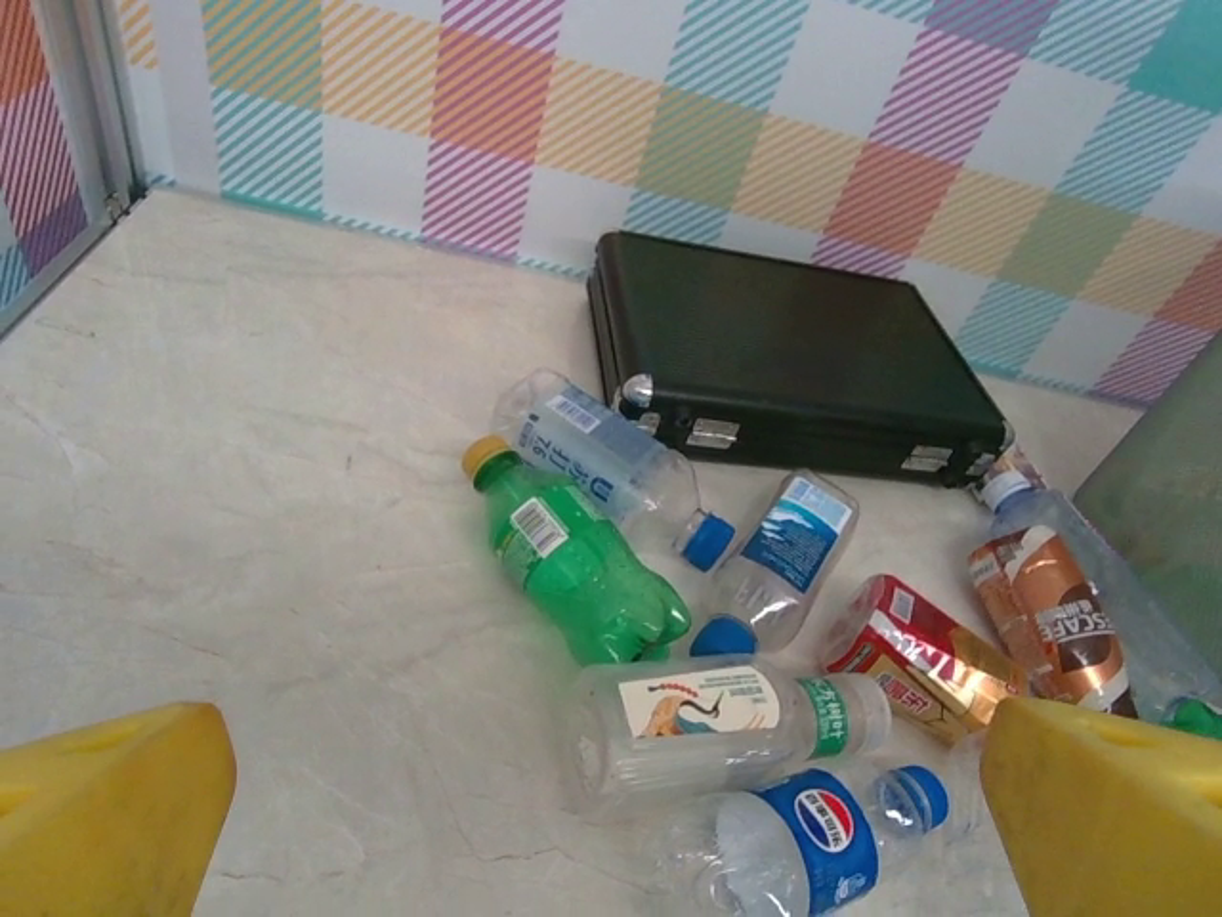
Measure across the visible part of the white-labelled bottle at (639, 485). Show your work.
Actual size ≈ 16.0 cm
Opposite edges: (514, 385), (723, 552)
Size in the image = √((723 − 514)² + (552 − 385)²) = 268 px
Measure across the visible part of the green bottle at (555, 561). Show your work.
Actual size ≈ 5.5 cm
Opposite edges: (524, 591), (603, 518)
Size in the image = √((603 − 524)² + (591 − 518)²) = 108 px
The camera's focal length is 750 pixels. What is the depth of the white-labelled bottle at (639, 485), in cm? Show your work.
Depth = focal length × actual size / size in the image = 750 × 16.0 / 268 = 44.8 cm
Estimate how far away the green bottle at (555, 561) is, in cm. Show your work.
Depth = focal length × actual size / size in the image = 750 × 5.5 / 108 = 38.2 cm
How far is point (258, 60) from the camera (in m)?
0.576
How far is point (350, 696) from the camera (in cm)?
35.9
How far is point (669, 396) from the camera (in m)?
0.479
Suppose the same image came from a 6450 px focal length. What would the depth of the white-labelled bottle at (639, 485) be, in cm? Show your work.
Depth = focal length × actual size / size in the image = 6450 × 16.0 / 268 = 385.1 cm
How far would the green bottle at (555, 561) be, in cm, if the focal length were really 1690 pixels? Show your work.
Depth = focal length × actual size / size in the image = 1690 × 5.5 / 108 = 86.1 cm
